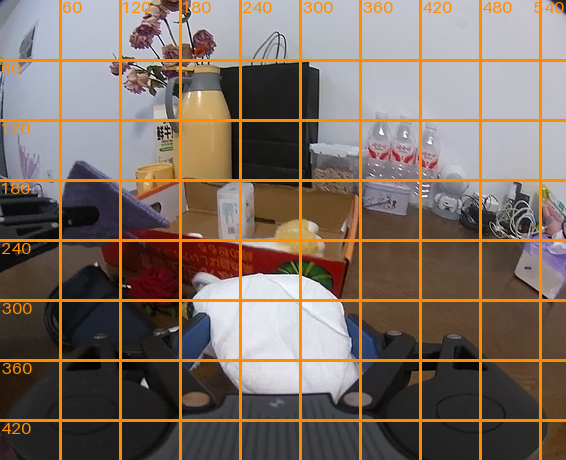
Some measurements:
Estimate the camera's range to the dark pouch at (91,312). Roughly 192 millimetres.
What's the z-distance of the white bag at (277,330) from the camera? Roughly 125 millimetres.
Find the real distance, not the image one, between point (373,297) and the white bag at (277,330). Roughly 219 millimetres.
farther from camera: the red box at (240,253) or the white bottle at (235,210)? The white bottle.
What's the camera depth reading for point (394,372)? Roughly 65 millimetres.
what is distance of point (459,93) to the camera Roughly 548 millimetres.
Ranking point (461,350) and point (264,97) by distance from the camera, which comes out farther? Point (264,97).
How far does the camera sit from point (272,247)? Roughly 301 millimetres.
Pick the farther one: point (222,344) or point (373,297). Point (373,297).
